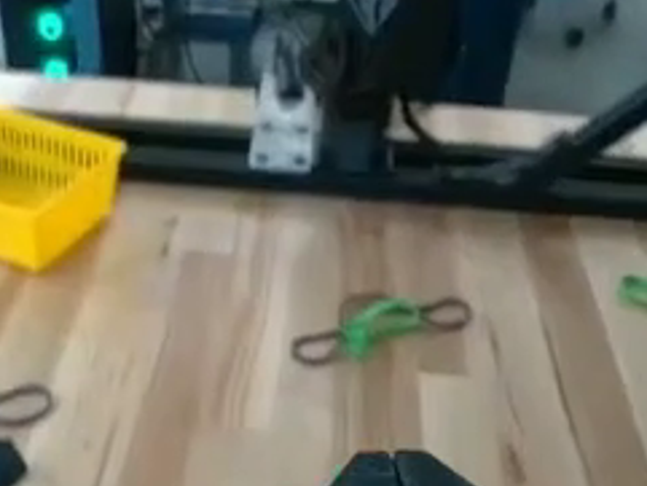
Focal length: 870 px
Depth to point x=624, y=277, please. 642 millimeters
For my depth test, please say which of point x=385, y=396 and point x=218, y=210 is the farther object. Point x=218, y=210
Find the distance between point x=57, y=272 and the camera. 605 millimeters
What's the distance to point x=76, y=267 from the camera position? 613 millimeters
depth from camera for point x=344, y=331 563 millimeters
Work out how far point x=398, y=208 is from the camera's viewpoint. 707 millimeters
Determine the distance from point x=624, y=277 to point x=218, y=210. 310 millimeters
